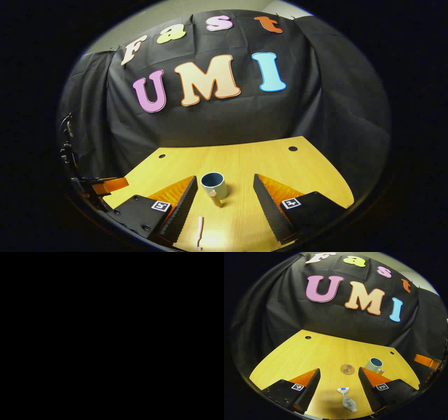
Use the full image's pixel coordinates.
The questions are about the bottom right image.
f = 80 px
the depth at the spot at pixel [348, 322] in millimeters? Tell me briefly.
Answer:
Approximately 632 mm.
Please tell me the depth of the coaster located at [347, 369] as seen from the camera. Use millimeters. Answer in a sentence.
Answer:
It's about 351 mm away.
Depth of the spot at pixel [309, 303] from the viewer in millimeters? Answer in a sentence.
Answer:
The depth is 561 mm.
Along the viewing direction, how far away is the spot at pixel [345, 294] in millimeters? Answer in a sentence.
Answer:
Its depth is about 510 mm.
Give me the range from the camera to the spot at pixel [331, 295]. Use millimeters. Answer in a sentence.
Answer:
Its depth is about 516 mm.
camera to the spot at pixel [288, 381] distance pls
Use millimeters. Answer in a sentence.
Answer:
It's 68 mm away.
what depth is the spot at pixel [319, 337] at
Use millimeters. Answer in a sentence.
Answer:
That's 633 mm.
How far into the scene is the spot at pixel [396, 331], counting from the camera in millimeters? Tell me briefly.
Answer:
Close to 609 mm.
